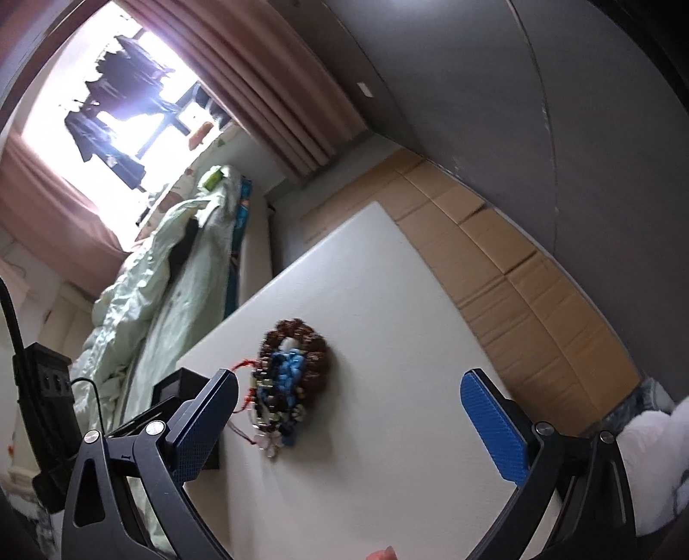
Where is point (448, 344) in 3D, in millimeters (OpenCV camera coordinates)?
(68, 32, 166)

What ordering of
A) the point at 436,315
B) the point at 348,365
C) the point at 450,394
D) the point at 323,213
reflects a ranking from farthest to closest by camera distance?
the point at 323,213
the point at 348,365
the point at 436,315
the point at 450,394

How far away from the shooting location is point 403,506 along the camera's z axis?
124 millimetres

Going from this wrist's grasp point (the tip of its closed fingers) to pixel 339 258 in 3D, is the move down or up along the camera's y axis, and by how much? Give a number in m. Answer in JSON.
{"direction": "up", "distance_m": 0.076}

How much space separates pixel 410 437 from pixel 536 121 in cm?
51.4

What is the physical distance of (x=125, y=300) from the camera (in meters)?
0.933

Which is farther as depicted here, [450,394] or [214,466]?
[214,466]

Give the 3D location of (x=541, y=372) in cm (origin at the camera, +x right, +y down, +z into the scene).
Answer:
(41.4, 16.4, 43.8)

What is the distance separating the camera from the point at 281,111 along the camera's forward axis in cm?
116.6

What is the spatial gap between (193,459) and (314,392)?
5.95 inches

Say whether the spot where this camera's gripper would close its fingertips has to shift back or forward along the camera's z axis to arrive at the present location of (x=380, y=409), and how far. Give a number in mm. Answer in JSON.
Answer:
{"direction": "forward", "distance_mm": 43}

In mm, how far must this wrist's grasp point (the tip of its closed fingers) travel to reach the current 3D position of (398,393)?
61

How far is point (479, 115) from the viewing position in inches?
17.72

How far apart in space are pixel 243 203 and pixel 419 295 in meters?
1.184

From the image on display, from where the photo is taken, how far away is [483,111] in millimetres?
424

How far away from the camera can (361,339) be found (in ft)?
0.701

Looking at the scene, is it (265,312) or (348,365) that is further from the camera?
(265,312)

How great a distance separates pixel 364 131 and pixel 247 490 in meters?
1.793

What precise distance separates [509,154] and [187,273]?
0.876 m

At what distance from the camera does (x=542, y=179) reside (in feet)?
1.313

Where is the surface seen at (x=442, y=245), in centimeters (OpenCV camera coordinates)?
(28.8, -15.2, 75.7)

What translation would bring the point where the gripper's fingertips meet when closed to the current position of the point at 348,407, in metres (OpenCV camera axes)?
(-0.001, 0.047, 0.059)

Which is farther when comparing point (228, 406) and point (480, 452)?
point (480, 452)

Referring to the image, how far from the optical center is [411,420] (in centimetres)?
15.5

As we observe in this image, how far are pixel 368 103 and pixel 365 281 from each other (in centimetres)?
130.2

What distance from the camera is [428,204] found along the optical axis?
0.880 m

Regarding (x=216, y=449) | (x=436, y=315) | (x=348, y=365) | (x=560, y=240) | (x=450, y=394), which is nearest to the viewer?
(x=450, y=394)
